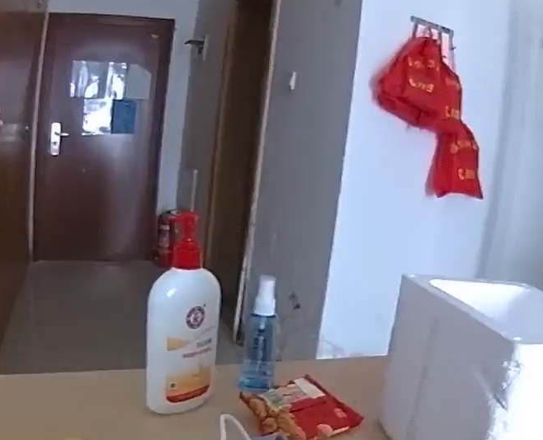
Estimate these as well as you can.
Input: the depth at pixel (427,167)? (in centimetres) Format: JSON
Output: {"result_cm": 188.2}
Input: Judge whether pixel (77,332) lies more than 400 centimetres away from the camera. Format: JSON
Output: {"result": false}
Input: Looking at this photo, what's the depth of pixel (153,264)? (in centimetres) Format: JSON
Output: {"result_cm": 406.6}
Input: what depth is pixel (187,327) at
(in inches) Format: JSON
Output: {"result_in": 18.2}
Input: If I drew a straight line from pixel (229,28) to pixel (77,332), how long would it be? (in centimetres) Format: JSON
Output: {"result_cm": 205.8}
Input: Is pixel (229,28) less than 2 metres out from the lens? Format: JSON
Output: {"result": false}
